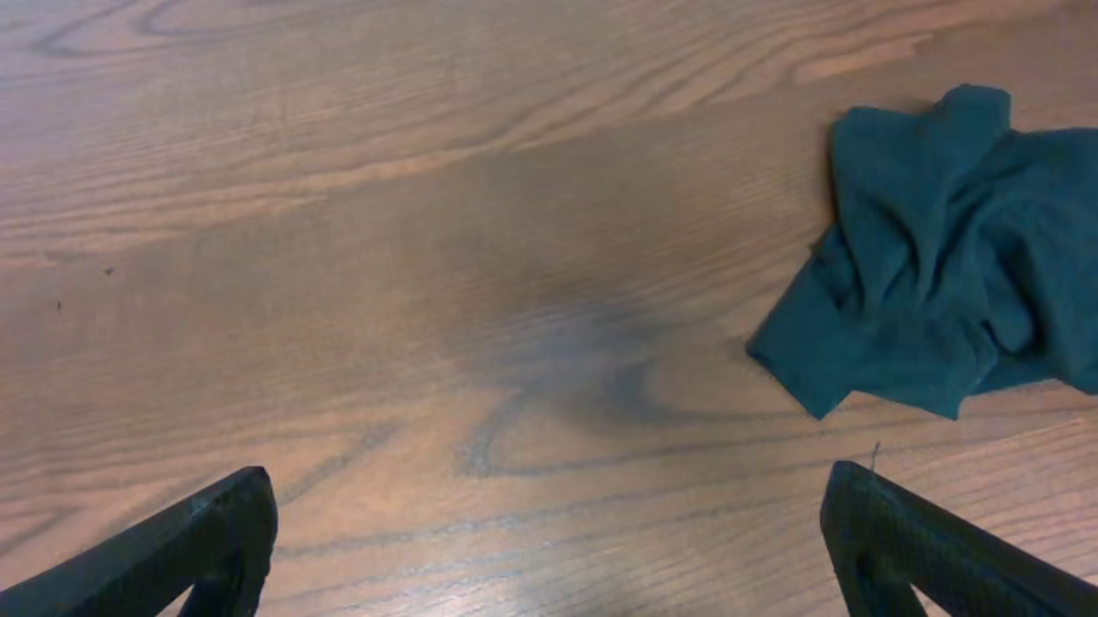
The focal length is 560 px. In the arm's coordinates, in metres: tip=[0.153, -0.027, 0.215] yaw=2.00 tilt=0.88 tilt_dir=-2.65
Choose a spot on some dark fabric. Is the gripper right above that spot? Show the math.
Dark fabric: at (935, 311)
Where the gripper would land: (577, 552)
Offset right in the image ≈ 0.193 m
Offset up in the image ≈ 0.116 m
Image right, in the arm's axes = (cos(yaw), sin(yaw)) = (cos(2.00), sin(2.00)) = (-0.416, 0.909)
Image up, in the arm's axes = (-sin(yaw), cos(yaw)) = (-0.909, -0.416)
Move = offset right × image right + offset up × image up = 0.193 × (-0.416, 0.909) + 0.116 × (-0.909, -0.416) = (-0.186, 0.127) m
Target = tip + move = (0.153, -0.027) + (-0.186, 0.127) = (-0.033, 0.100) m
Distance to move = √((-0.186)² + 0.127²) = 0.225 m
Lined up (within 0.02 m)? 0.225 ≥ 0.02, so no
